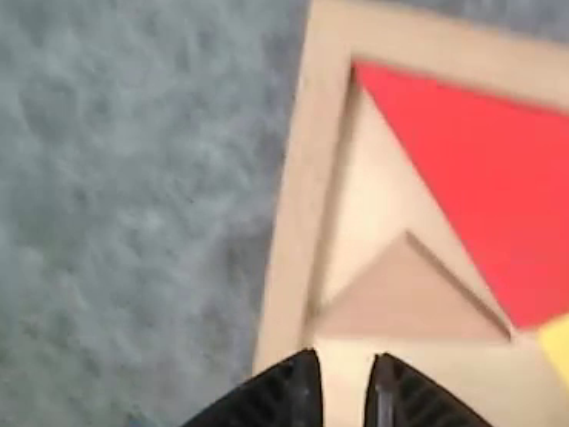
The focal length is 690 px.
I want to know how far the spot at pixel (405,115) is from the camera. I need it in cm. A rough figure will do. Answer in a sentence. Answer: Relative to the camera, the spot at pixel (405,115) sits at a depth of 14 cm.
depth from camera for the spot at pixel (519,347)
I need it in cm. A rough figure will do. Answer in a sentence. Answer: Seen from the camera, the spot at pixel (519,347) lies at a depth of 16 cm.
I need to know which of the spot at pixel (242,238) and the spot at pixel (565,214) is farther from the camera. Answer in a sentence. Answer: Measured from the camera, the farther of the spot at pixel (242,238) and the spot at pixel (565,214) is the spot at pixel (242,238).
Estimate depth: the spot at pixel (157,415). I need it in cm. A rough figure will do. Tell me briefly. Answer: The depth of the spot at pixel (157,415) is 20 cm.
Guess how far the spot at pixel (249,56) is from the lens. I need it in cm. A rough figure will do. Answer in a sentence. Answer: The spot at pixel (249,56) appears at a camera distance of 15 cm.
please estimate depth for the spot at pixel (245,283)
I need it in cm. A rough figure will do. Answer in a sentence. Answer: The spot at pixel (245,283) lies at roughly 17 cm from the camera.
